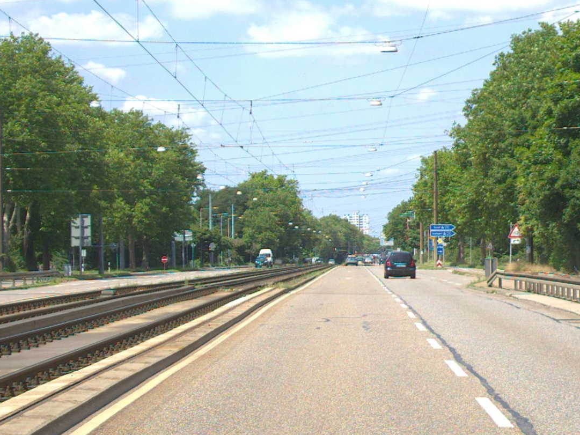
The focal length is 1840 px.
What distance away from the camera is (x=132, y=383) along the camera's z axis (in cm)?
1743

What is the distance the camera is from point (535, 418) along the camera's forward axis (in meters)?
15.5

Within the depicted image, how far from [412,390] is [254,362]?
4.53 m

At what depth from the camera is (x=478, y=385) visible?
744 inches

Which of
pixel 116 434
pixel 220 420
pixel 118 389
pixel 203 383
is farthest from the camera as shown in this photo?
pixel 203 383

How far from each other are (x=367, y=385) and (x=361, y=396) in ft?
3.93

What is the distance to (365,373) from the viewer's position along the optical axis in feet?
67.5

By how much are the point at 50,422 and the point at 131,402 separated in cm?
330

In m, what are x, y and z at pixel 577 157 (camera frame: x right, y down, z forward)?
(11.99, -2.49, 76.41)

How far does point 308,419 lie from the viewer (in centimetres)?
1534

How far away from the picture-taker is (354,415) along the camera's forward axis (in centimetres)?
1573

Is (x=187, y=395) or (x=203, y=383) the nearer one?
(x=187, y=395)

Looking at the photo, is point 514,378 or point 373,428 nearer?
point 373,428

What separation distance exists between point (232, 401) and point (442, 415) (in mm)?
2249

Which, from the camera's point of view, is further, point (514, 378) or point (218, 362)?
point (218, 362)

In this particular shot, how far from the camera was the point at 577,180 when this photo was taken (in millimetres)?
75522

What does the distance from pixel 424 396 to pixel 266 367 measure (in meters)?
4.11

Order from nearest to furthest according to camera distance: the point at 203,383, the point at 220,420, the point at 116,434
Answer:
the point at 116,434, the point at 220,420, the point at 203,383

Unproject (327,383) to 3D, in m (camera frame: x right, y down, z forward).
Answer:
(0.39, 1.73, 19.29)

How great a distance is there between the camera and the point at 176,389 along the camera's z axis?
723 inches

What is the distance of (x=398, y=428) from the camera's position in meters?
14.6

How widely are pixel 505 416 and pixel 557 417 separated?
462mm

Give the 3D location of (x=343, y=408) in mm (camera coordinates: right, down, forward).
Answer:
(476, 1690, 16344)
